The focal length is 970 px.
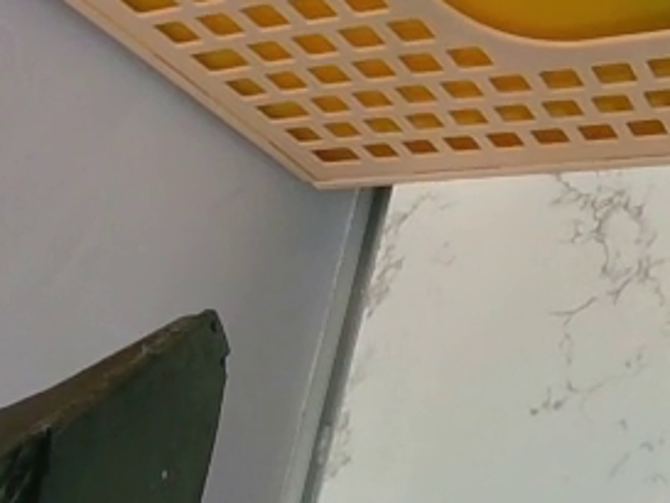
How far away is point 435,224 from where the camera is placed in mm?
434

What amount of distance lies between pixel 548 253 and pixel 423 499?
11.2cm

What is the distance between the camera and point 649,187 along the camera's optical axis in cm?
38.1

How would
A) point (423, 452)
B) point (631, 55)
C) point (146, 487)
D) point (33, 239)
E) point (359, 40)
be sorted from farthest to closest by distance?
1. point (423, 452)
2. point (33, 239)
3. point (359, 40)
4. point (631, 55)
5. point (146, 487)

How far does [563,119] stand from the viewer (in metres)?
0.366

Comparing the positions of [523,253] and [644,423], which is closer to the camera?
[644,423]

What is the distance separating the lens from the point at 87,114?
385 millimetres

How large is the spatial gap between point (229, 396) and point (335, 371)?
48 mm

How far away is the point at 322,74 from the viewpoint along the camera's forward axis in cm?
37.6

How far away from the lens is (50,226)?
1.227 feet

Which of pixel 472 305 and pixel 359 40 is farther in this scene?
pixel 472 305

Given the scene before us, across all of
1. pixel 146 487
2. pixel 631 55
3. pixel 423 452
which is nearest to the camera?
pixel 146 487

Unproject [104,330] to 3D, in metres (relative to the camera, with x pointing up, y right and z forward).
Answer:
(-0.030, -0.087, 0.395)

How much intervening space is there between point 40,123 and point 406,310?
16.5 centimetres

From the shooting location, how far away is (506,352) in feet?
1.281

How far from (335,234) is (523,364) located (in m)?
0.147

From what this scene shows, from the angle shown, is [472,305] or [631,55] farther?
[472,305]

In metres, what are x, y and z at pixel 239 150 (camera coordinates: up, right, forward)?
(0.046, -0.042, 0.451)

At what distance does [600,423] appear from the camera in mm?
356

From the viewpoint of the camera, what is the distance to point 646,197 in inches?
14.96

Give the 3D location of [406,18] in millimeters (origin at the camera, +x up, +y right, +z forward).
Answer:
(79, 24, 325)

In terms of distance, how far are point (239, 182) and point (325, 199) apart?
0.199ft

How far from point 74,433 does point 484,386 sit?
0.987 ft
